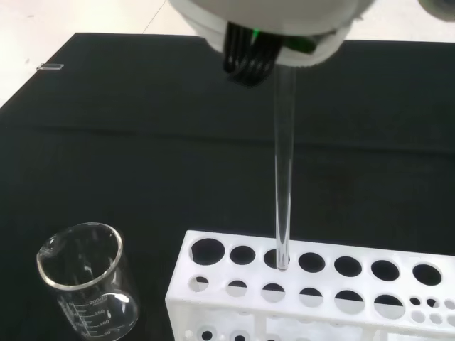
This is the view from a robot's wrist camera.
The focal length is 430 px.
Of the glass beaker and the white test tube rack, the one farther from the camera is the glass beaker.
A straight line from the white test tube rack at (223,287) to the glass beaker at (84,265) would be 14 centimeters long.
